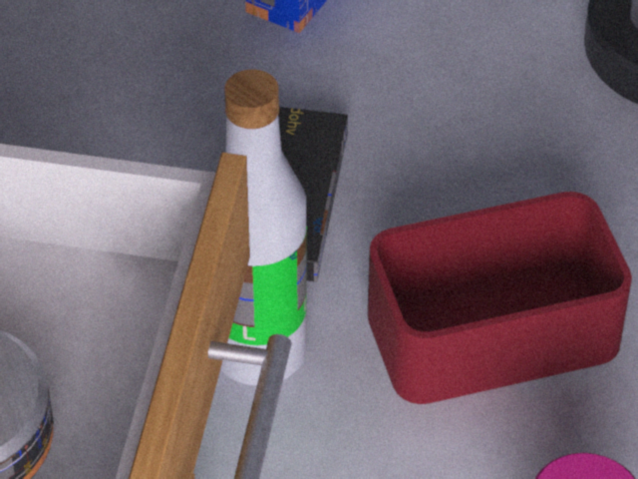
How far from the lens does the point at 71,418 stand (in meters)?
1.00

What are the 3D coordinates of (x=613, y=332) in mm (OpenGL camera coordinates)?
(182, -58, -1349)

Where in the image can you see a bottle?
(269, 227)

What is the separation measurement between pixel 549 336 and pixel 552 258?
9.9 cm

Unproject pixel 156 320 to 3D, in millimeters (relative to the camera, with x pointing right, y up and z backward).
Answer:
(-77, -39, -1035)

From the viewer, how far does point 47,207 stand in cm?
104.6

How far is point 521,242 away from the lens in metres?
1.40

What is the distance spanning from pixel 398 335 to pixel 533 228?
13.4 cm

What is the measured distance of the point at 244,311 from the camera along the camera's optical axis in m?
1.30

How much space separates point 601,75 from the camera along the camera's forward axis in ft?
5.01

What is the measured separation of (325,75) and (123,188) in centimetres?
53.0

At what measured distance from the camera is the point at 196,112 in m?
1.51

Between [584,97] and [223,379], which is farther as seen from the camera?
[584,97]

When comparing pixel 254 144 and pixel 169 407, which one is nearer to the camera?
pixel 169 407

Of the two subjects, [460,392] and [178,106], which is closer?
[460,392]

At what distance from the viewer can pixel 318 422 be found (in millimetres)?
1340

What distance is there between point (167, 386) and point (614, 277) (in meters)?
0.50

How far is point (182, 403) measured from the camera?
3.035ft
